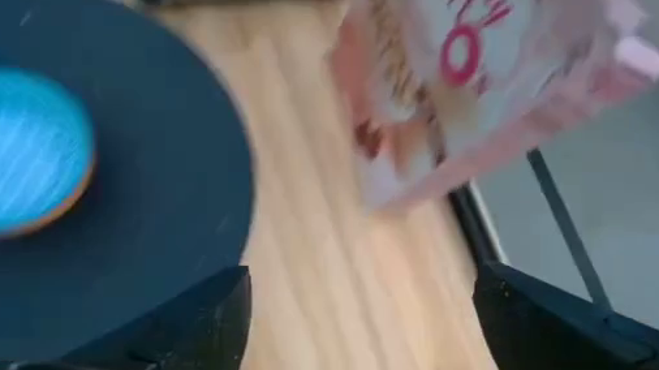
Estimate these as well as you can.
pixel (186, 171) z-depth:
0.386 metres
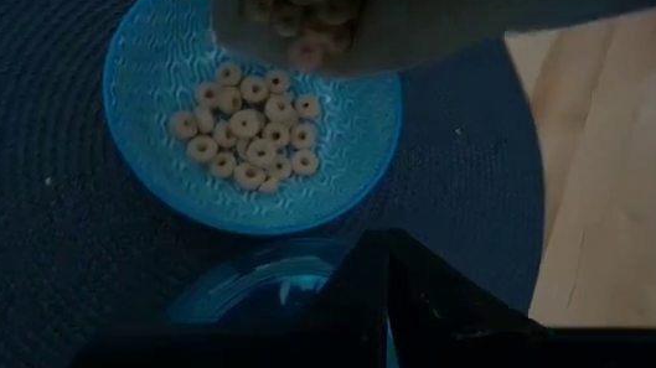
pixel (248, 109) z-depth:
0.175 metres
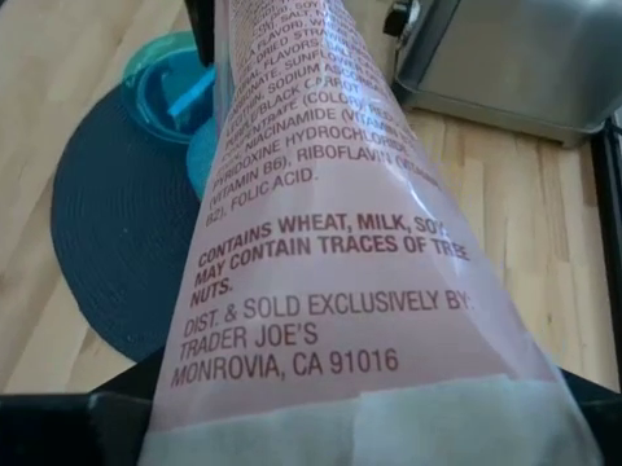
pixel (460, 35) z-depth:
0.413 metres
